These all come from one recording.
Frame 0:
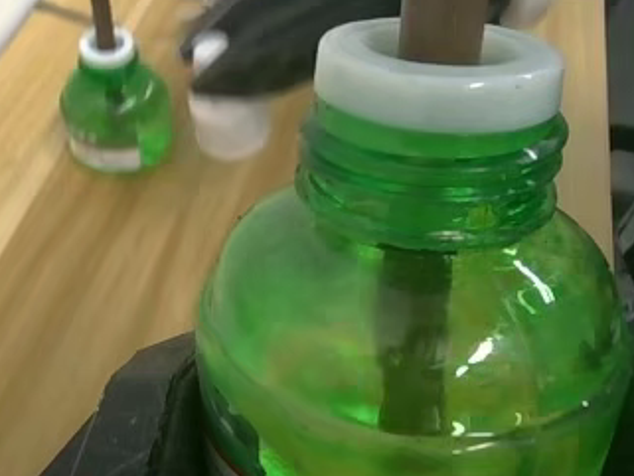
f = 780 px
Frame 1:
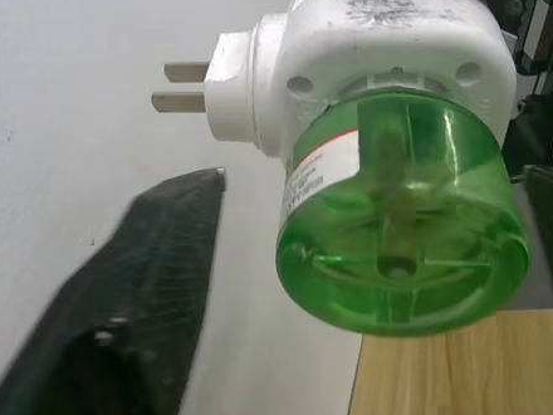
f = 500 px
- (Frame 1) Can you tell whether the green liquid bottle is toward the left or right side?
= right
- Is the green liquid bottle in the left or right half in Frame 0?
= left
